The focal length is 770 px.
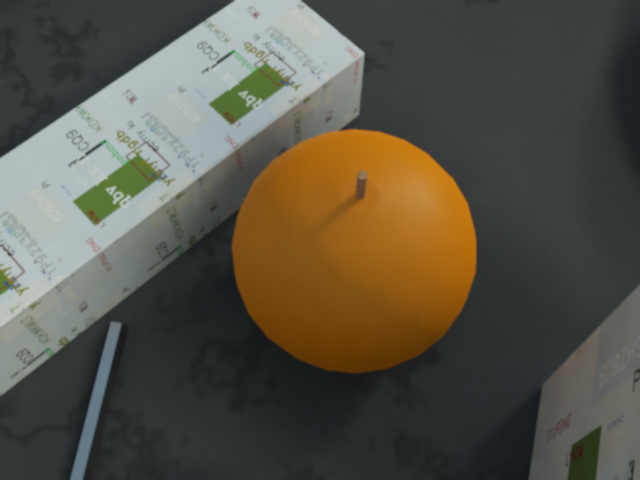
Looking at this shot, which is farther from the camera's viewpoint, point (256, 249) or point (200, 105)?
point (200, 105)

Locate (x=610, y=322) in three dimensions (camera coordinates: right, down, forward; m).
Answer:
(0.070, 0.020, 0.185)

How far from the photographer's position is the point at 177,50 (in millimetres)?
255

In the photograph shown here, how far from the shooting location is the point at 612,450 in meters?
0.16

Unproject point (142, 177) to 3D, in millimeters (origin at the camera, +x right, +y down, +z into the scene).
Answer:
(-54, -19, 233)

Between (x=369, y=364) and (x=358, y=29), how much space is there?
0.501 feet

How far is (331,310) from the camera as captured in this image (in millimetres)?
195

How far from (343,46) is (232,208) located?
0.218 feet

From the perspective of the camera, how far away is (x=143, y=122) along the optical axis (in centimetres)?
24.2

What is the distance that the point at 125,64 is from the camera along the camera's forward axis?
0.30m

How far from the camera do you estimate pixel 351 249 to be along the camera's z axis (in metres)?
0.19

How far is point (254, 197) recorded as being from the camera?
0.21 meters

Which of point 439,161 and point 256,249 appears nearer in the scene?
point 256,249

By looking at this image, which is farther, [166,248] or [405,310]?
[166,248]

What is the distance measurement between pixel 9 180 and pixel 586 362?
17.3cm

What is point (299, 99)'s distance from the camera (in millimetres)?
247

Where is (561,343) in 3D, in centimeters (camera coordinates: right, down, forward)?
(7.8, 3.4, 24.9)

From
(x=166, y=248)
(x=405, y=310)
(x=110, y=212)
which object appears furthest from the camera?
(x=166, y=248)

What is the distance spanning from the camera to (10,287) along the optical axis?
0.709 ft

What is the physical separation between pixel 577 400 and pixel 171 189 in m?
0.13

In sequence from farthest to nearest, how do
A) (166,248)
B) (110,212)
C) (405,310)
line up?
(166,248), (110,212), (405,310)

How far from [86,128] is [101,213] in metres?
0.03

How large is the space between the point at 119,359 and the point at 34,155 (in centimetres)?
6.8
